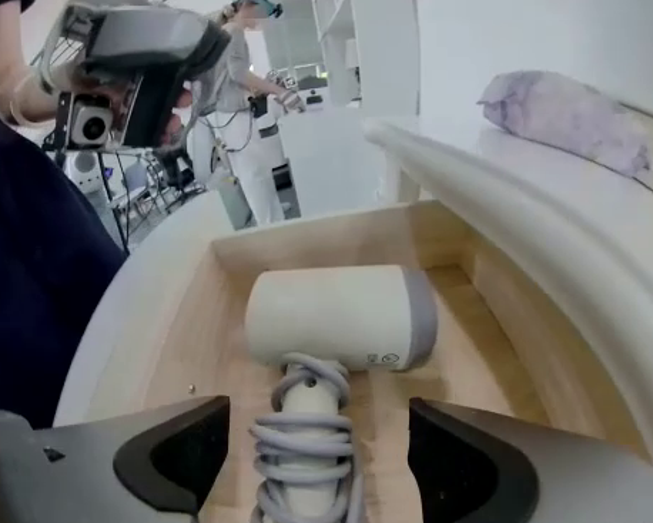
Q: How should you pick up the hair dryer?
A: Grip its body gently, keeping the cord wrapped.
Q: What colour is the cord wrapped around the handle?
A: Grey
Q: Is the spot at (270, 374) less than 2.8 inches away from where the picture was taken? (yes/no)
A: no
Q: What's the distance to the open drawer @ (147, 356) from the camera position? Reply in plain English.
A: I'd estimate 4 inches.
Q: What's the distance to the spot at (225, 297) from the camera position? Reply in plain English.
A: 7 inches or so.
Q: Camera distance of the spot at (173, 382)? Reply in plain English.
A: About 4 inches from the camera.
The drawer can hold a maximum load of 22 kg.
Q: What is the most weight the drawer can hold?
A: The drawer can hold up to 22 kg.
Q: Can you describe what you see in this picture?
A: Between my gripper's jaws is an open wooden drawer holding a hair dryer with its cord wrapped around the handle, with people and equipment in the room behind.
